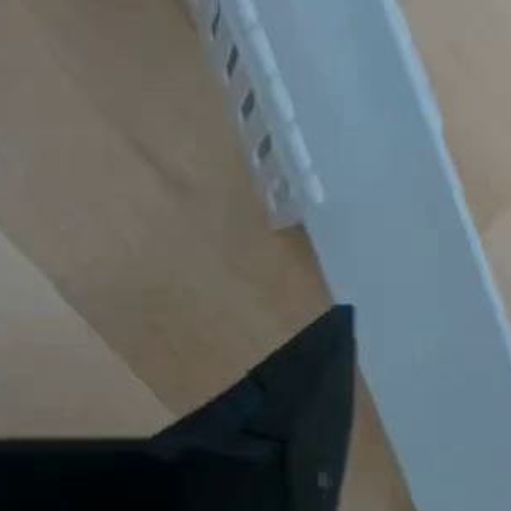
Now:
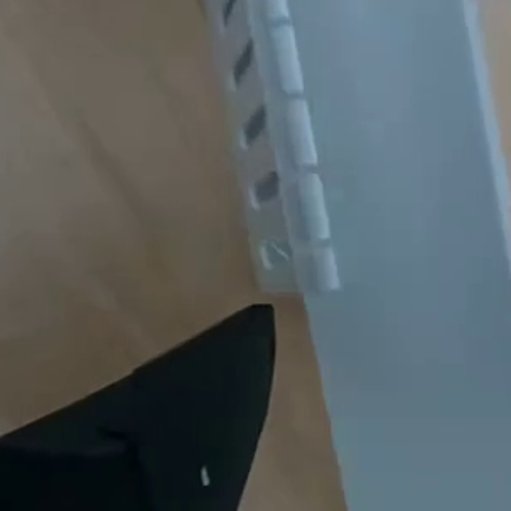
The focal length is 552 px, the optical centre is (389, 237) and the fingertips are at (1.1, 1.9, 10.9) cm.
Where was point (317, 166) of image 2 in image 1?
[295, 118]
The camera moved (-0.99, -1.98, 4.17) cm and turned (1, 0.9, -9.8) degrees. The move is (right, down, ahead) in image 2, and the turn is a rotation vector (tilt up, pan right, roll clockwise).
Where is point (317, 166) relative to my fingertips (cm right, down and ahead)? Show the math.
Match in image 1: (295, 118)
Lens distortion: small
Without the rotation = (295, 118) rotated by (-1, -0.9, 9.8) degrees = (307, 113)
Disparity in y = 113 - 166 = -53 px
Pixels from centre = 113 - 237 = -124 px
Depth = (focal length * move down - pixels from centre * move ahead) / disparity = (552 * (-1.98) - (-124) * 4.17) / (-53) = (-1092.96 - (-517.08)) / (-53) = -575.88 / (-53) = 10.9 cm
Right of the camera = (x - centre x) * depth / focal length = (317 - 389) * 10.9 / 552 = -1.4 cm
Down from the camera = (y - centre y) * depth / focal length = (166 - 237) * 10.9 / 552 = -1.4 cm
Offset = (right, down, depth) - fingertips = (-1.4, -1.4, 10.9) - (1.1, 1.9, 10.9) = (-2.5, -3.3, 0.0) cm
Between the fingers? no
